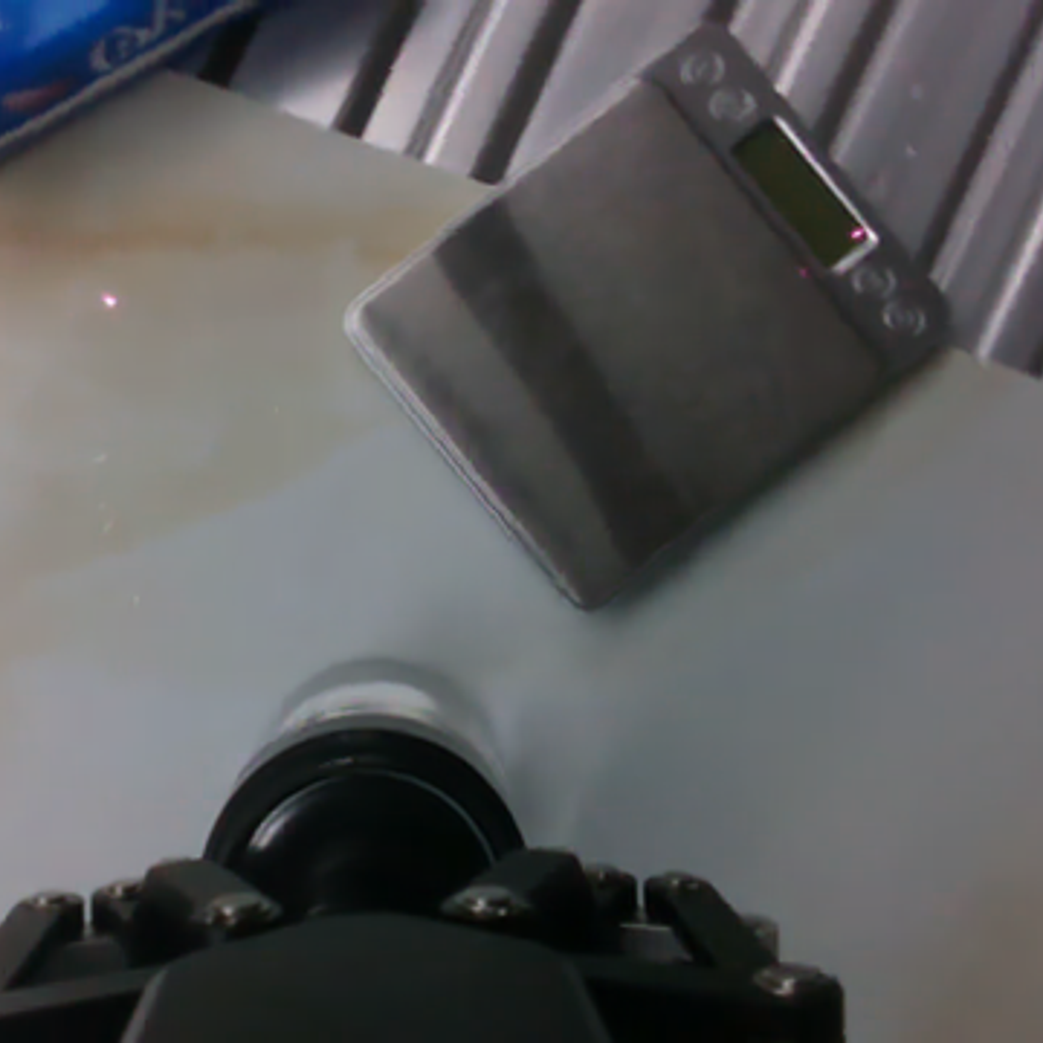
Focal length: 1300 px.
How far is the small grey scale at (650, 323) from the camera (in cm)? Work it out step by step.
True size ≈ 12.5 cm
Edges: (464, 473), (839, 171)
Apparent size = √((839 − 464)² + (473 − 171)²) = 481 px
Depth = focal length × true size / apparent size = 1300 × 12.5 / 481 = 33.8 cm
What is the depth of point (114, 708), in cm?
35.8
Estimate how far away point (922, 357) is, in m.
0.344
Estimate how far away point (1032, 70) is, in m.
0.351
